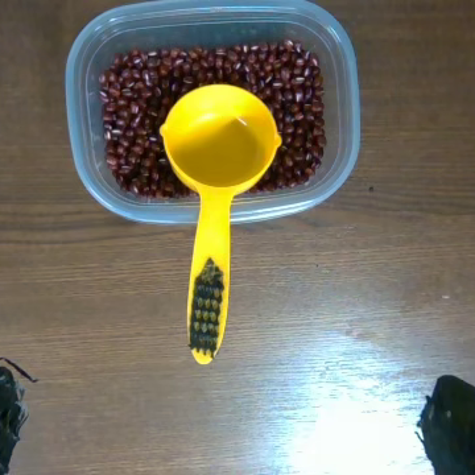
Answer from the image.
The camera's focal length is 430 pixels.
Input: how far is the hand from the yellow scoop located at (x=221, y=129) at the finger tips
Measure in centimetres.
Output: approx. 18.3 centimeters
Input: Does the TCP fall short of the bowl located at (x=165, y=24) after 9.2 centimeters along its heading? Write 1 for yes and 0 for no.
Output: 1
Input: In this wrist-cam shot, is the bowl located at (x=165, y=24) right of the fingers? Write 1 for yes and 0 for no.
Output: 0
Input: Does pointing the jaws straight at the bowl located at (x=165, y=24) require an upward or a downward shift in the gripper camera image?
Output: up
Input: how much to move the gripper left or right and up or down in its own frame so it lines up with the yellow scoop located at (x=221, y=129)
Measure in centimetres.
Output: left: 0.5 centimeters and up: 2.4 centimeters
